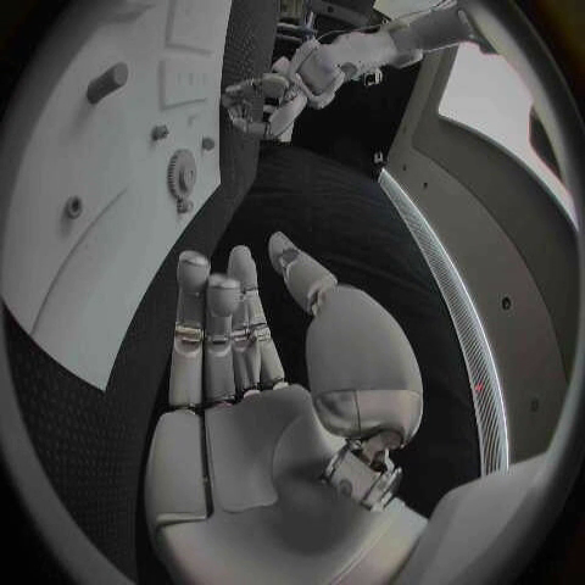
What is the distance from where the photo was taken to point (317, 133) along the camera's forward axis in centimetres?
203.2

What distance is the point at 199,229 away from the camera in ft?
1.00

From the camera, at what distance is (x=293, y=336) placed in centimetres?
73.4

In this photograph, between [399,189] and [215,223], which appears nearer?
[215,223]

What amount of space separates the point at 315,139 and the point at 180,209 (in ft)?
8.80

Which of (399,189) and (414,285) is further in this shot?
(399,189)

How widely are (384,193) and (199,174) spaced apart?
273.7cm

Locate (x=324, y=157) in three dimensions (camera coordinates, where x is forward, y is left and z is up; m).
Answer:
(2.330, -0.603, 1.781)

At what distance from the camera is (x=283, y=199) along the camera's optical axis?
4.624 ft

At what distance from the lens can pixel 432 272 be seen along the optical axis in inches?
51.38

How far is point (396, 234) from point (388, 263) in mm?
566

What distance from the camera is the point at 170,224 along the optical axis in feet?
0.64

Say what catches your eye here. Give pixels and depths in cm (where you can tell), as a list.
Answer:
- peg [107,82]
- gear [182,174]: 17.7 cm

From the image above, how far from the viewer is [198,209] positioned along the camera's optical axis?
269mm

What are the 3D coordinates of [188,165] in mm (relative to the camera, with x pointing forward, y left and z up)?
(184, 145, 148)

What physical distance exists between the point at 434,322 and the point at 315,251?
105.3 centimetres

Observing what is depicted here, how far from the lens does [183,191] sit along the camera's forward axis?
7.60 inches
